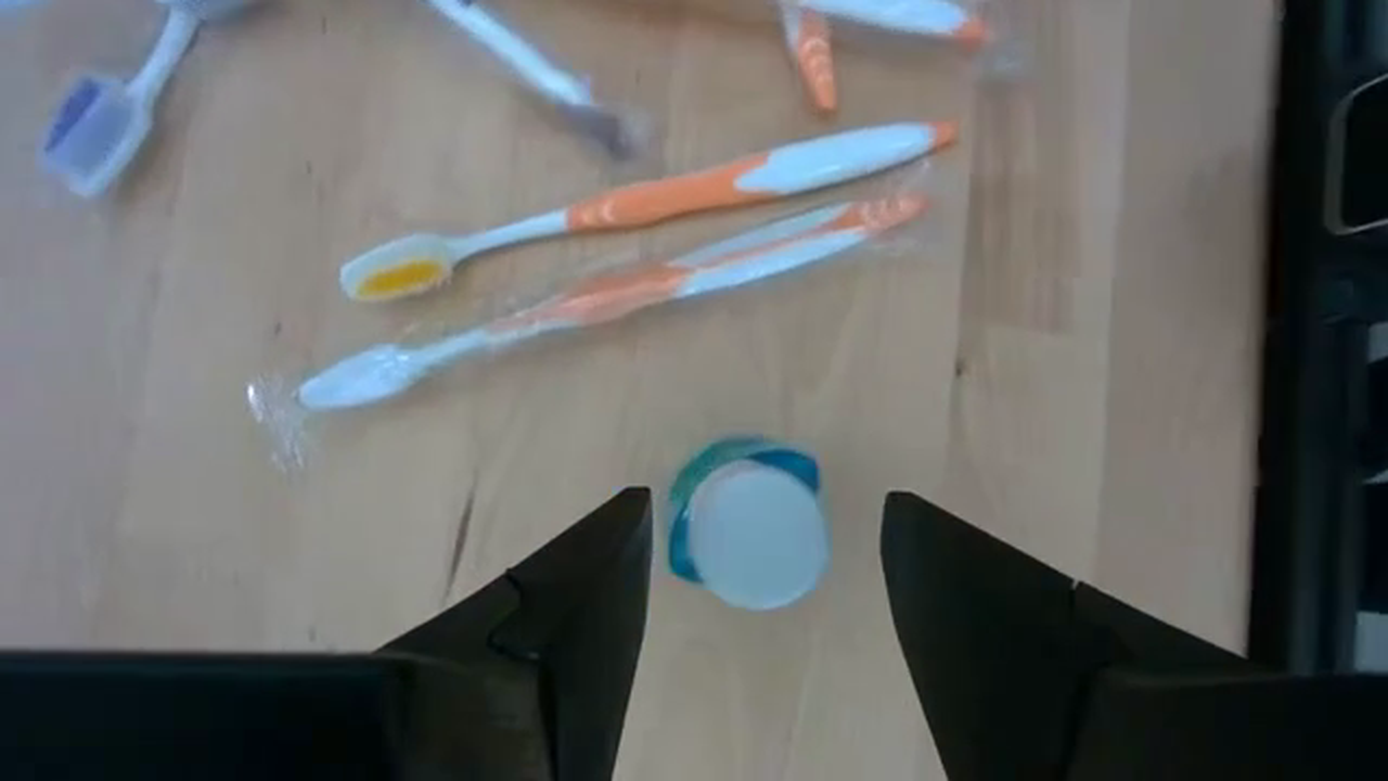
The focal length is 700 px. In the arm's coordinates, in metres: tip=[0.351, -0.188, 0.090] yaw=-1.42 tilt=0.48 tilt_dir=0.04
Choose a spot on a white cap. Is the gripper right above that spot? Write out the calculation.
White cap: pixel (747, 528)
Spot straight below the gripper: (761, 519)
Error right in the image ≈ -0.002 m
Error up in the image ≈ -0.002 m
Image right, in the arm's axes = (cos(yaw), sin(yaw)) = (cos(-1.42), sin(-1.42)) = (0.150, -0.989)
Image up, in the arm's axes = (-sin(yaw), cos(yaw)) = (0.989, 0.150)
Move = error right × image right + error up × image up = -0.002 × (0.150, -0.989) + (-0.002) × (0.989, 0.150) = (-0.002, 0.002) m
Target = tip + move = (0.351, -0.188) + (-0.002, 0.002) = (0.349, -0.186) m
Length of the move = √((-0.002)² + 0.002²) = 0.003 m
Lined up (within 0.02 m)? 0.003 < 0.02, so yes
